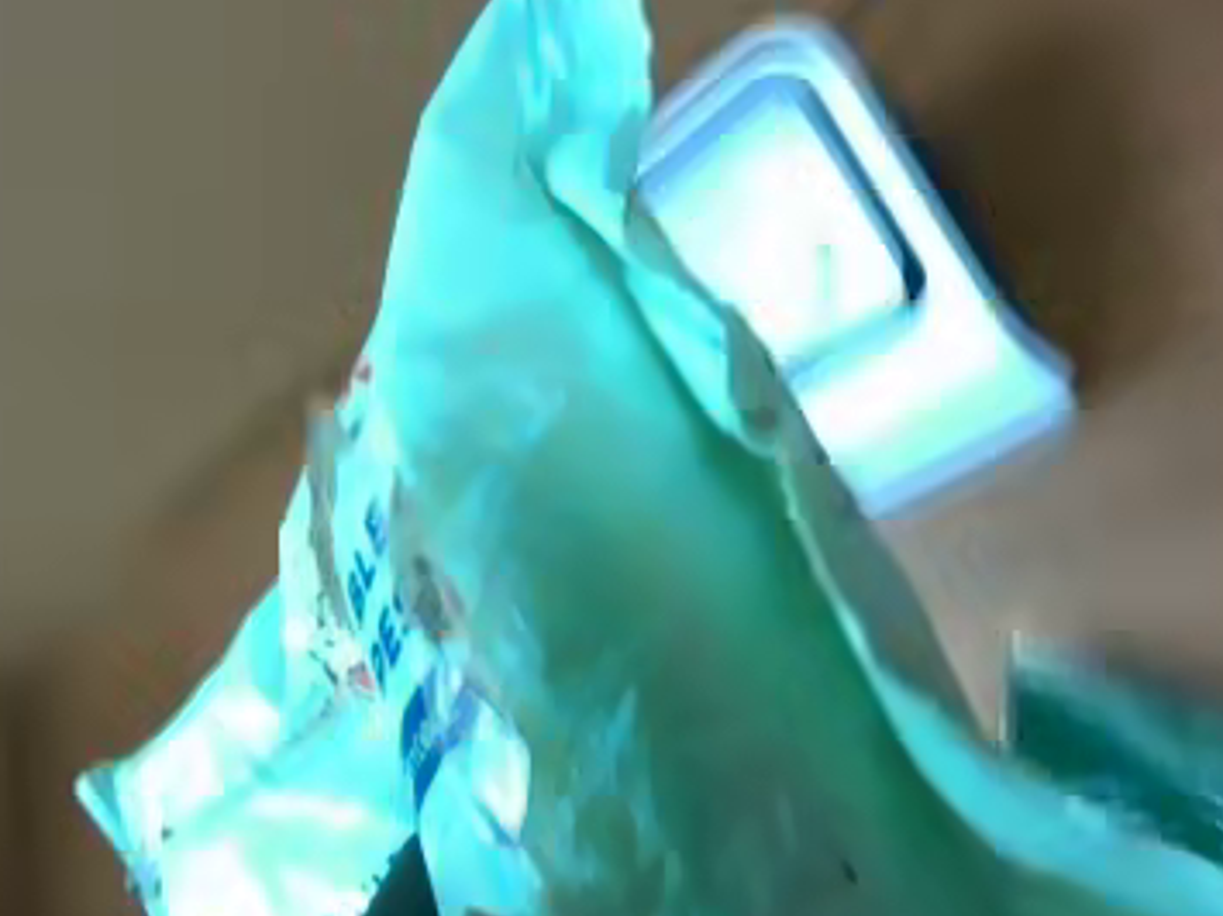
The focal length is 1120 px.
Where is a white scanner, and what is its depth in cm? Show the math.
Location: (852, 253)
Edges: (704, 66), (977, 467)
Size in the image = √((977 − 704)² + (467 − 66)²) = 485 px
Real size ≈ 14.6 cm
Distance = focal length × real size ÷ size in the image = 1120 × 14.6 ÷ 485 = 33.7 cm
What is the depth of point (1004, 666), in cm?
33.8
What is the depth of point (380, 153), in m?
0.442
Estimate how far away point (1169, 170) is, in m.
0.319
